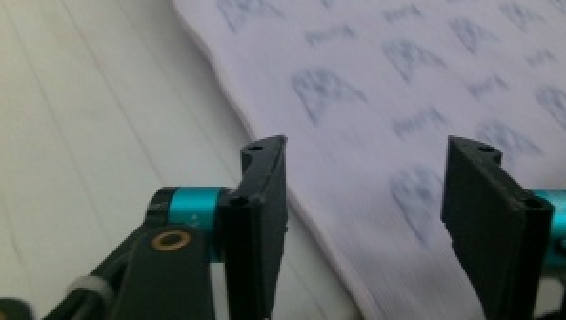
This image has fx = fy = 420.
Estimate, in the real 3D scene, the distance from the point at 269,96 to the point at 178,113. Give it in centimetres. Digits only.
=> 3.6
Which is closest to the camera between the point at 505,48 and the point at 8,160?
=> point at 8,160
Pick the nearer of the point at 225,164 and the point at 456,271.
=> point at 456,271
How far away does the point at 269,96 sit from the point where this was shot? Give it in centimetres. Digits only.
=> 16.7
which one closer to camera, the point at 416,282 or the point at 178,113?
=> point at 416,282
